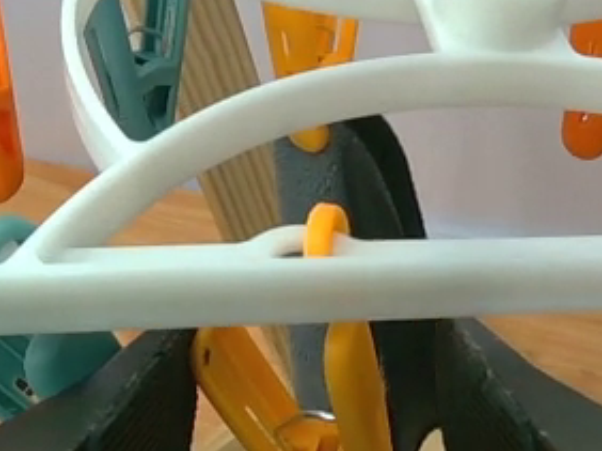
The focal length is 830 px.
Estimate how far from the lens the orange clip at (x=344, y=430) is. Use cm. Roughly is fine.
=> 13
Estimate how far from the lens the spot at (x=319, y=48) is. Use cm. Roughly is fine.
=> 21
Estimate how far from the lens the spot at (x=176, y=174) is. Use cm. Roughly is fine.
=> 12
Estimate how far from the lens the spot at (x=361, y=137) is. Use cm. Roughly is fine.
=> 22
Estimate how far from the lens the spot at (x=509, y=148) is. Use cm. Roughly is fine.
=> 67
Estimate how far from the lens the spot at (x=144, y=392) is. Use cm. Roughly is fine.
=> 11
